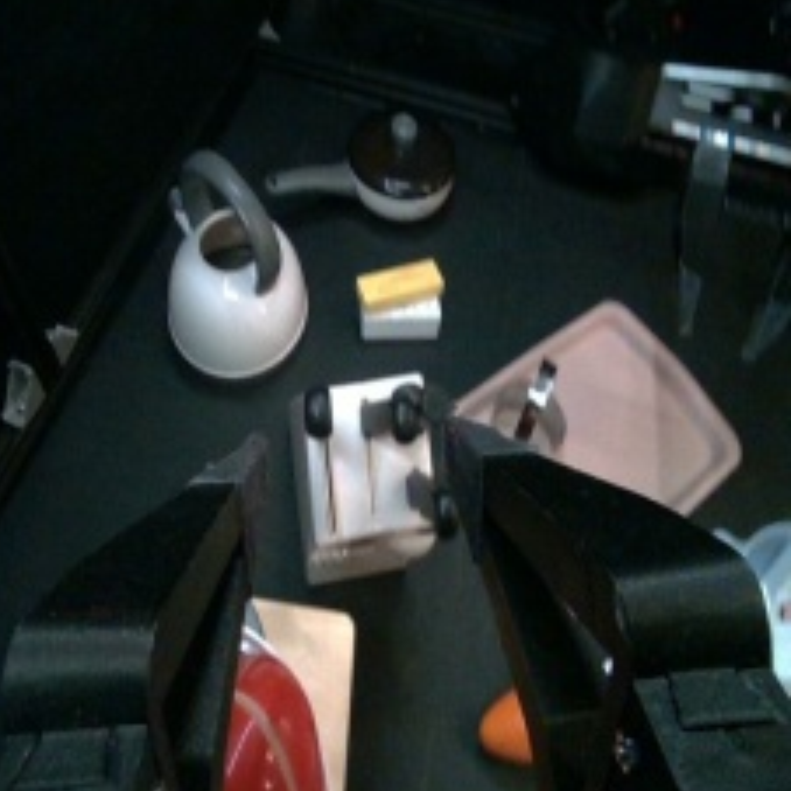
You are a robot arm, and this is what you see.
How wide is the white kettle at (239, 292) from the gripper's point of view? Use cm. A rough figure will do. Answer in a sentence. The real-world width of the white kettle at (239, 292) is close to 10 cm.
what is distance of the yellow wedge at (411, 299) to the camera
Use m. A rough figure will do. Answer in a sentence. From where the picture was taken, the yellow wedge at (411, 299) is about 0.48 m away.
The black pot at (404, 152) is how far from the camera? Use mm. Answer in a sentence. The distance between the lens and the black pot at (404, 152) is 545 mm.
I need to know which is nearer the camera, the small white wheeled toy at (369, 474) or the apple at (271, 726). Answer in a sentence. Measured from the camera, the closer of the small white wheeled toy at (369, 474) and the apple at (271, 726) is the apple.
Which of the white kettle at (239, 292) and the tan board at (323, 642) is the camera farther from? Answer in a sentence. Of the white kettle at (239, 292) and the tan board at (323, 642), the camera is farther from the white kettle.
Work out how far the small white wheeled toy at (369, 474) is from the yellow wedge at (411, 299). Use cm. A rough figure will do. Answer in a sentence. The small white wheeled toy at (369, 474) and the yellow wedge at (411, 299) sit about 20 cm from each other.
